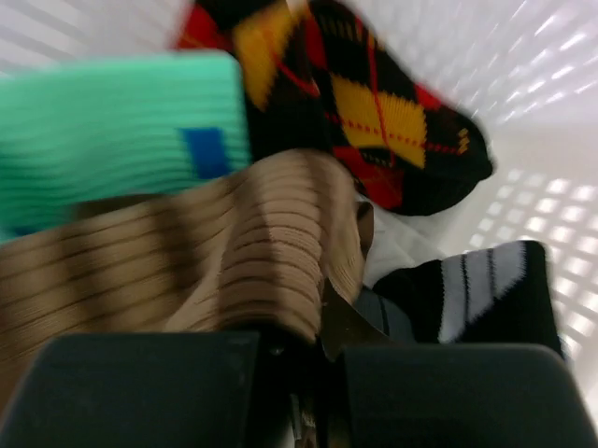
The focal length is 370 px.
1. Compare point 367,218 with point 63,217: which one is closer to the camera?
a: point 63,217
b: point 367,218
a
2. Kindly provide the distance between point 148,112 and point 368,91.
a: 0.163 m
b: 0.317 m
c: 0.084 m
d: 0.043 m
c
3. Determine whether point 63,213 or point 540,232 is closer to the camera.
a: point 540,232
b: point 63,213
b
4. How much distance separates the camera from point 368,91?
a: 0.267 m
b: 0.147 m
b
5. What's the depth of point 148,112 in this frame?
a: 0.127 m
b: 0.212 m
a
6. What's the distance between point 63,213 and point 540,232?
a: 0.540 m
b: 0.378 m
c: 0.264 m
c
7. how far point 63,217 from point 367,218
a: 0.090 m
b: 0.136 m
b
